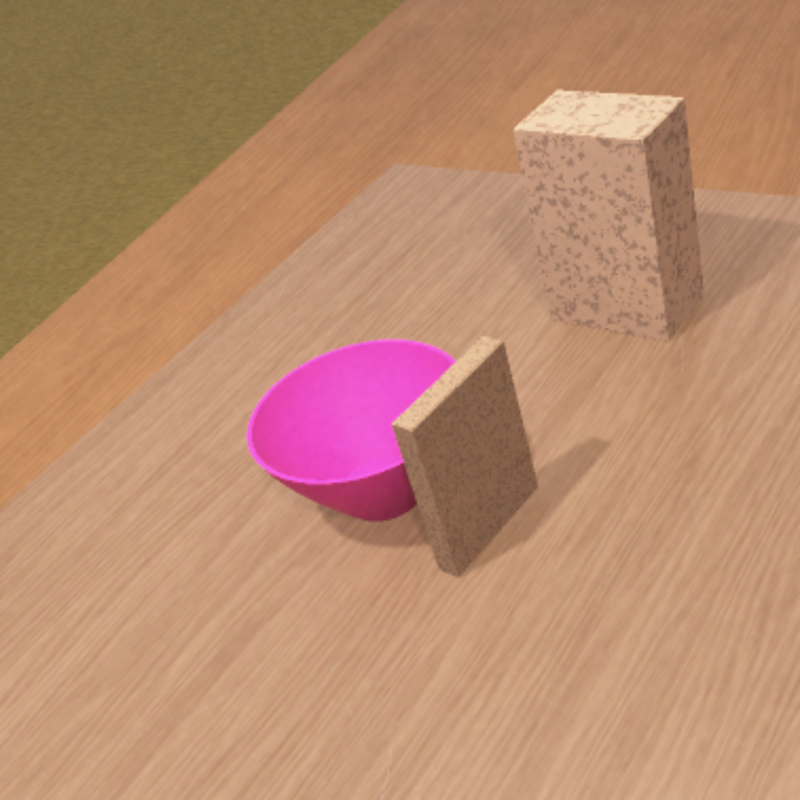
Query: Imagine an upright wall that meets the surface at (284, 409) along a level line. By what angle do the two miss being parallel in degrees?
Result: 24
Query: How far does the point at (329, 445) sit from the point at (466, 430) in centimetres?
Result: 10.2
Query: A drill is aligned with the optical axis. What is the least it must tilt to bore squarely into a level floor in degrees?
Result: 55
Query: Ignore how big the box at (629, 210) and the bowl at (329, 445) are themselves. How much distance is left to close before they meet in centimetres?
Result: 9.5
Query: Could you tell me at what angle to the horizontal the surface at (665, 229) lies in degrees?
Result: 89
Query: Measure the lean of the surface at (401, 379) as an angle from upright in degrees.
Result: 28
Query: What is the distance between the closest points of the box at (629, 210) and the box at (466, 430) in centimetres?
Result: 11.4
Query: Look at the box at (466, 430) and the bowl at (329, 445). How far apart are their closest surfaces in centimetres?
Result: 0.5
